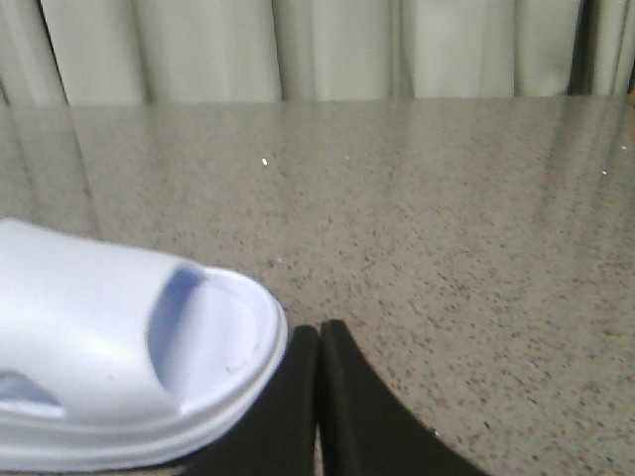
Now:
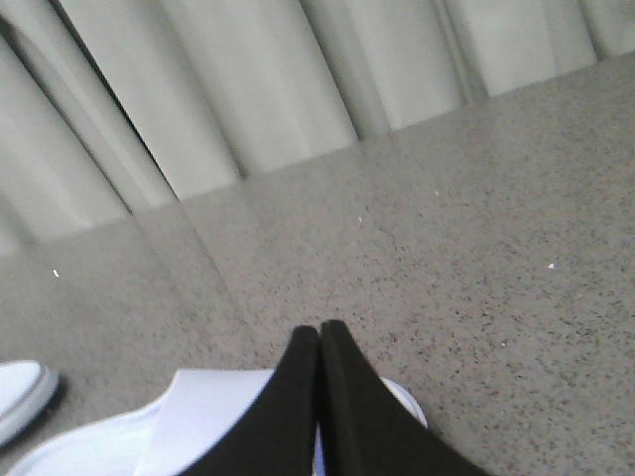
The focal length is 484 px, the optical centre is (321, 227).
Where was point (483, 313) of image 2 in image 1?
[366, 258]
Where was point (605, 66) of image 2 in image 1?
[519, 100]
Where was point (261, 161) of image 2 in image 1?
[174, 91]
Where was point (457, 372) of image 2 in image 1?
[328, 301]
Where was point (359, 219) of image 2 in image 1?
[264, 162]
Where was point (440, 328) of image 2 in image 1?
[320, 263]
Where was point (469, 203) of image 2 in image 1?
[375, 171]
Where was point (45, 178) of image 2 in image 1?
out of view
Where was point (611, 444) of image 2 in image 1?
[461, 381]
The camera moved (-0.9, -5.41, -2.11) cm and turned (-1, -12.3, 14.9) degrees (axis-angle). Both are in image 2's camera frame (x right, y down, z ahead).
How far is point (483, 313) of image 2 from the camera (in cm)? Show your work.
Same point in image 1: (366, 258)
Lens distortion: small
With the camera's turn undone = (366, 258) rotated by (1, 12.3, -14.9) degrees = (479, 224)
Disparity in y = 224 - 313 = -89 px
Pixels from centre = 224 - 227 = -3 px
Depth = (focal length * move down - pixels from centre * move ahead) / disparity = (484 * (-5.41) - (-3) * (-2.11)) / (-89) = (-2618.44 - 6.33) / (-89) = -2624.77 / (-89) = 29.5 cm
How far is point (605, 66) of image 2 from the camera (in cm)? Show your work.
Same point in image 1: (519, 100)
Lens distortion: small
With the camera's turn undone = (519, 100) rotated by (1, 12.3, -14.9) degrees = (607, 9)
Disparity in y = 9 - 66 = -57 px
Pixels from centre = 9 - 227 = -218 px
Depth = (focal length * move down - pixels from centre * move ahead) / disparity = (484 * (-5.41) - (-218) * (-2.11)) / (-57) = (-2618.44 - 459.98) / (-57) = -3078.42 / (-57) = 54.0 cm
